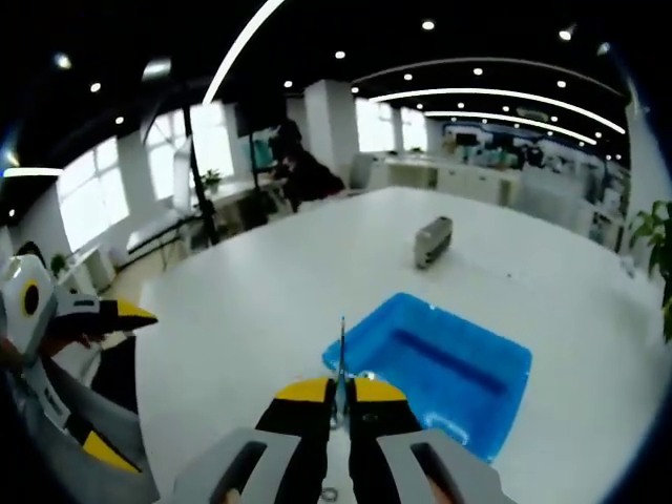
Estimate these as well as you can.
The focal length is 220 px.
Estimate the camera's range to the spot at pixel x=208, y=418. Give it in inches. Roughly is fine. -> 7
Let me know the depth of the spot at pixel x=460, y=193. Give it in inches. Roughly is fine. -> 85
Roughly how far is the spot at pixel x=300, y=385 from the spot at pixel x=335, y=114 in the actual scene, in inches? Roughly is fine. -> 159
Which is closest to the camera between the spot at pixel x=263, y=375 and the spot at pixel x=516, y=205? -> spot at pixel x=263, y=375
